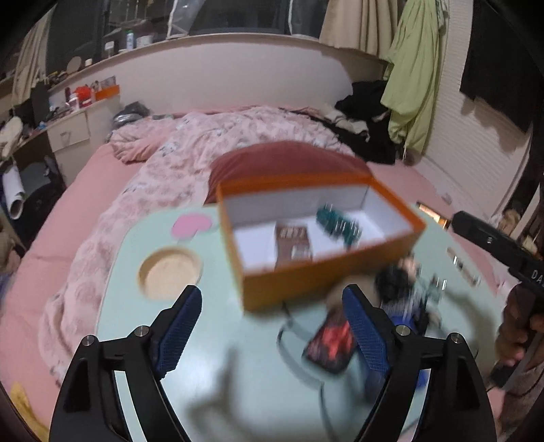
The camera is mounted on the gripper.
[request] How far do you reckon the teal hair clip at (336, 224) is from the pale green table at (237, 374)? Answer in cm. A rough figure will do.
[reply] Approximately 21 cm
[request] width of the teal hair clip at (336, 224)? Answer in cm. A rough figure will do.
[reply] Approximately 3 cm
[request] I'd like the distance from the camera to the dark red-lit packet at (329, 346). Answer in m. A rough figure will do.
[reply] Approximately 0.14 m
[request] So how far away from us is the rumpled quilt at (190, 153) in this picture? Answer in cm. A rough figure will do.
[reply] Approximately 63 cm
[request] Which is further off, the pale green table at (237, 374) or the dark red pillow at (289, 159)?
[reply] The dark red pillow
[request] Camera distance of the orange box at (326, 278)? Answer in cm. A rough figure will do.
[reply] Approximately 19 cm
